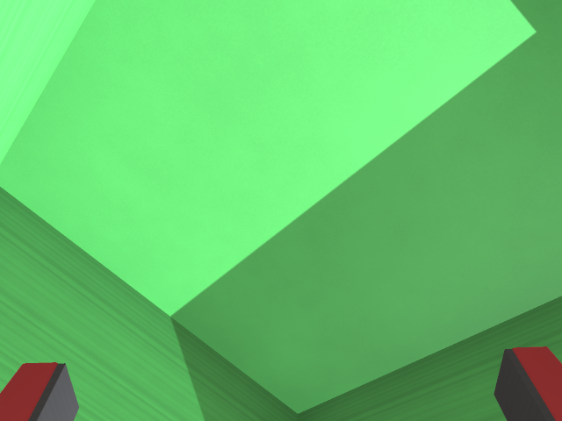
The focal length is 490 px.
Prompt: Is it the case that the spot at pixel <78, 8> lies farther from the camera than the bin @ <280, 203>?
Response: no

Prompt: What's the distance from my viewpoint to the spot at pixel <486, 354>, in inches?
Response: Roughly 7.8 in from the viewpoint.

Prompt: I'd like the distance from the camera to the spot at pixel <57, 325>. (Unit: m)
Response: Roughly 0.211 m from the viewpoint.

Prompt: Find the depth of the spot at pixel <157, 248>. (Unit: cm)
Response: 22.7 cm.

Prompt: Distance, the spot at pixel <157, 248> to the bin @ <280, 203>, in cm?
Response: Around 6.8 cm, point to point.

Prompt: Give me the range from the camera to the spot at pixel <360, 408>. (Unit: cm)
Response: It's 23.7 cm away.

